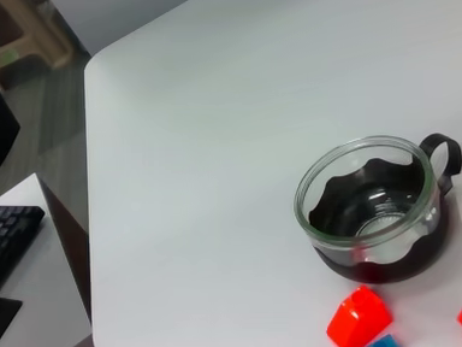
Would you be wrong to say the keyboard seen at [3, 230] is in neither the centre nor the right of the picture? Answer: no
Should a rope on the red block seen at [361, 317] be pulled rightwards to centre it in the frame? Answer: no
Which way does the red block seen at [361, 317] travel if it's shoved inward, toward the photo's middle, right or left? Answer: left
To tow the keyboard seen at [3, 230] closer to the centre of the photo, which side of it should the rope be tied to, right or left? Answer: right
